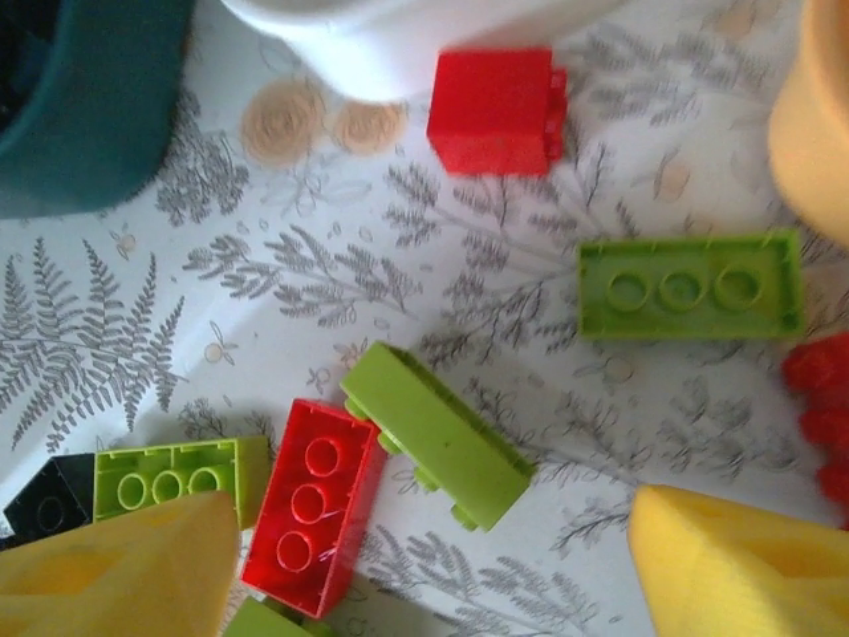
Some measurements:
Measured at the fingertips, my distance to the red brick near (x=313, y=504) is 9.2 centimeters.
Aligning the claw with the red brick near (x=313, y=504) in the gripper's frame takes 3.9 centimeters to the left and 5.8 centimeters down.
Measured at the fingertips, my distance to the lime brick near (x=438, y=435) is 6.0 centimeters.
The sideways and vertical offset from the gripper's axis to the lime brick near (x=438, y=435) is 0.2 centimeters to the right and 2.5 centimeters down.
